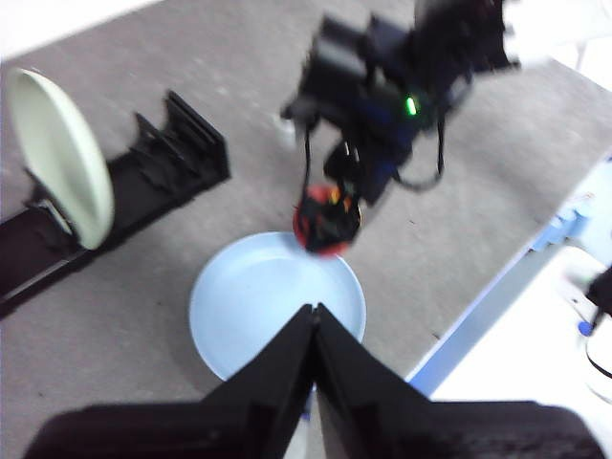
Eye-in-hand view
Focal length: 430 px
Give the 3D distance separating the small green light located at <411, 106> and the spot at pixel <452, 318>.
(a) 0.113 meters (b) 0.283 meters (c) 0.071 meters (d) 0.178 meters
(b)

What's the difference between how far the spot at pixel <452, 318> is and how far the small green light located at <411, 106> is from the camera?
(a) 0.359 meters (b) 0.167 meters
(b)

Taking 0.2 meters as the threshold, is the spot at pixel <411, 106> beyond it from the camera?
(a) No (b) Yes
(b)

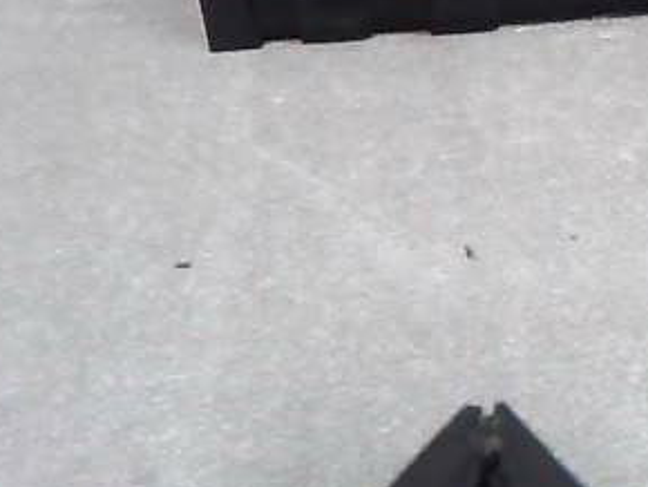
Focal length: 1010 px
Give the 3D distance separating the spot at pixel <385, 421> and the spot at pixel <421, 383>. Give it in m.
0.013 meters

Taking 0.4 meters as the threshold, is the spot at pixel <421, 383> beyond it from the camera?
(a) No (b) Yes
(a)

